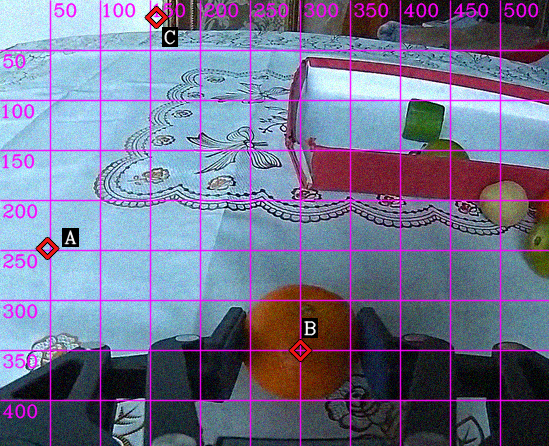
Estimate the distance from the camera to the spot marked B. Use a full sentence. The spot marked B is at a depth of 12.6 cm.
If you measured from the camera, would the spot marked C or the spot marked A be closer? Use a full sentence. From the camera's viewpoint, the closer of the spot marked C and the spot marked A is the spot marked A.
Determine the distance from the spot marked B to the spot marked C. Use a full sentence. The 3D distance between the spot marked B and the spot marked C comes to 91.8 cm.
